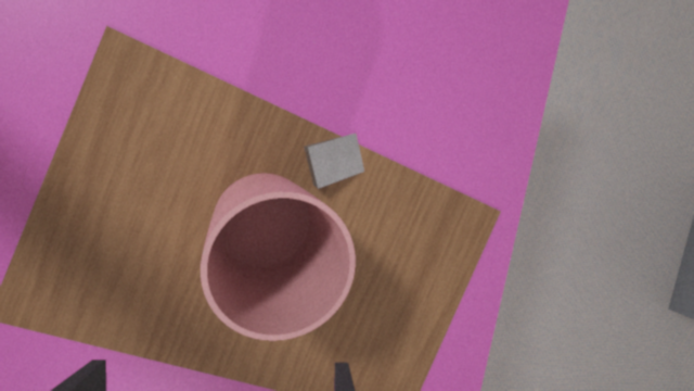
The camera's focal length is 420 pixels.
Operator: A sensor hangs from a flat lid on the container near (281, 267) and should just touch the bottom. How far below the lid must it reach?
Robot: About 14.3cm.
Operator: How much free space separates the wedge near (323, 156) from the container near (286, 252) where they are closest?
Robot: About 1.2cm.
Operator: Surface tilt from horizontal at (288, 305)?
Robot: About 89°.
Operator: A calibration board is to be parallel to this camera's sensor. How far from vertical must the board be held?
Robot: About 72°.
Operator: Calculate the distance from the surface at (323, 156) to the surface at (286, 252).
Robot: About 10.6cm.
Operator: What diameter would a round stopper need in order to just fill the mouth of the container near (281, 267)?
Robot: About 9.7cm.
